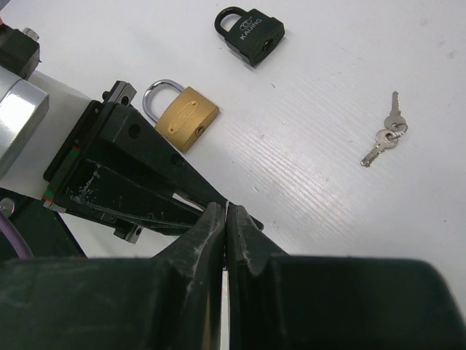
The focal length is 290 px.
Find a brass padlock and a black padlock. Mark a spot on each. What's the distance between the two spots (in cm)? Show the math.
Brass padlock: at (188, 116), depth ≈ 33.3 cm
Black padlock: at (256, 34), depth ≈ 32.2 cm
Difference in the image plane ≈ 12.0 cm
Depth difference = 33.3 − 32.2 = 1.1 cm
Total distance = √(difference in the image plane² + depth difference²) = √(12.0² + 1.1²) = 12.1 cm
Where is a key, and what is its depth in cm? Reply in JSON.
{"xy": [386, 138], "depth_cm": 28.2}
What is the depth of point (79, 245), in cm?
35.1
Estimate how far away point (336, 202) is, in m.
0.283
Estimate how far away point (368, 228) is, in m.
0.270
